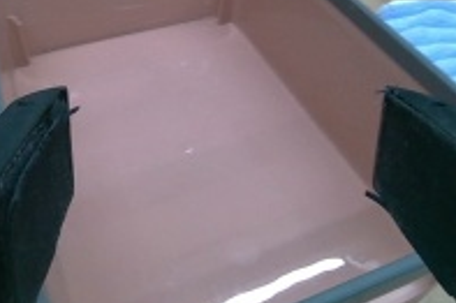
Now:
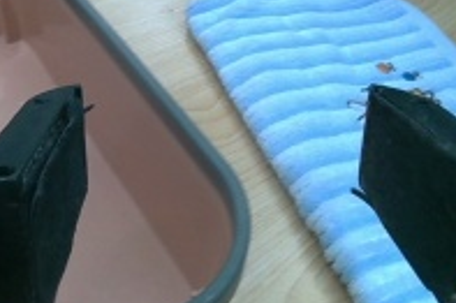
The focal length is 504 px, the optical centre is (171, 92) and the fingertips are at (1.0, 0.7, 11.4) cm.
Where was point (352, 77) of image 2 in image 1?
out of view
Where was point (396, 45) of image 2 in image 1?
out of view
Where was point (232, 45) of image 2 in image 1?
[426, 49]
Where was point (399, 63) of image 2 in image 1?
out of view
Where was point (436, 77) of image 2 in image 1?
out of view
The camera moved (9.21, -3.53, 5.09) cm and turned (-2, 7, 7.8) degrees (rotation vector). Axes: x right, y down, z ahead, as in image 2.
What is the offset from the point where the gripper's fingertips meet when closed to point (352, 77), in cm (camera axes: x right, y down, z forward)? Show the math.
In image 1: out of view, so can't triangulate
Depth by eye ~ 31.3 cm
Right of the camera = (x - centre x) * depth / focal length = (352 - 171) * 31.3 / 504 = 11.2 cm
Down from the camera = (y - centre y) * depth / focal length = (77 - 92) * 31.3 / 504 = -0.9 cm
From the fingertips = (right, down, depth) - fingertips = (11.2, -0.9, 31.3) - (1.0, 0.7, 11.4) = (10.2, -1.6, 19.9) cm
Between the fingers? no
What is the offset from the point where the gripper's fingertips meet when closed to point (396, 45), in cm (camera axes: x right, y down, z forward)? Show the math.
In image 1: out of view, so can't triangulate
Depth by eye ~ 33.9 cm
Right of the camera = (x - centre x) * depth / focal length = (396 - 171) * 33.9 / 504 = 15.1 cm
Down from the camera = (y - centre y) * depth / focal length = (45 - 92) * 33.9 / 504 = -3.2 cm
From the fingertips = (right, down, depth) - fingertips = (15.1, -3.2, 33.9) - (1.0, 0.7, 11.4) = (14.1, -3.9, 22.5) cm
Between the fingers? no
